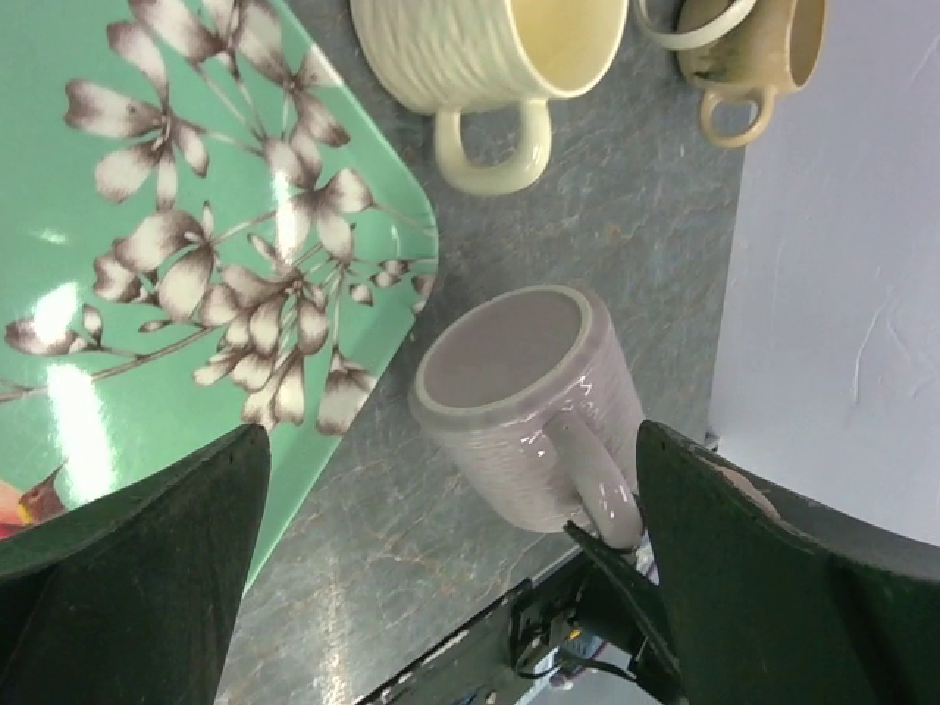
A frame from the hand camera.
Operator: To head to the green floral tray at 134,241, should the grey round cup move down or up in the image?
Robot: Up
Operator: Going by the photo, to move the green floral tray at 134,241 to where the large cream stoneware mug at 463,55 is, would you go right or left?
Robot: Right
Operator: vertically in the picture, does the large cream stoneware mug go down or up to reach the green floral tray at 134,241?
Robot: Down
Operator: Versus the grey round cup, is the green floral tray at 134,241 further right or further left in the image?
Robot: Left
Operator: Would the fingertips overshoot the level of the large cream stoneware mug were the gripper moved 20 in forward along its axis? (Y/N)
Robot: Y
